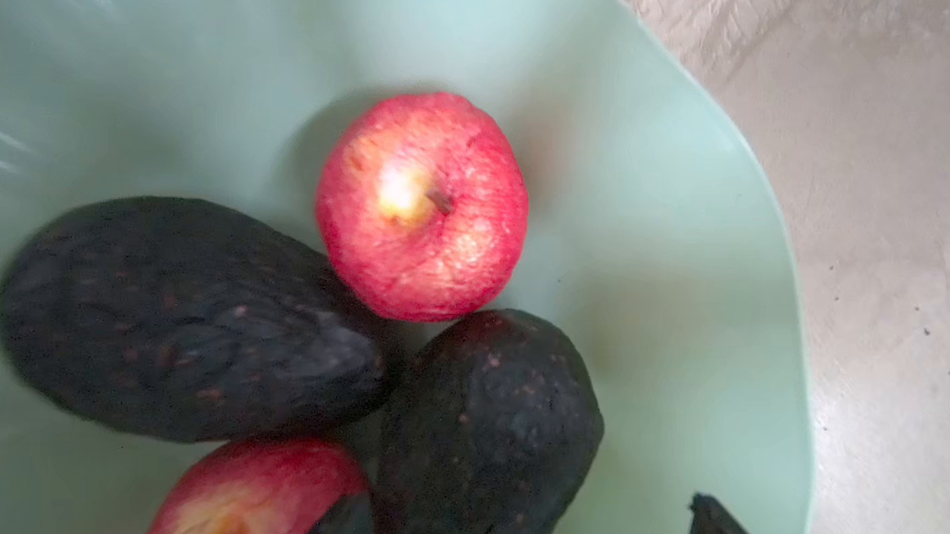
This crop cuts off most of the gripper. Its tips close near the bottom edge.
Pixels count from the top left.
In the photo, the mint-green fruit bowl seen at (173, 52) is found to the left of the gripper.
The distance between the lens and the dark avocado seen at (491, 435) is 4 inches.
The along-axis distance from the fingertips to the mint-green fruit bowl works out to 3 inches.
As shown by the wrist cam, the gripper reaches the mint-green fruit bowl in aim by moving up.
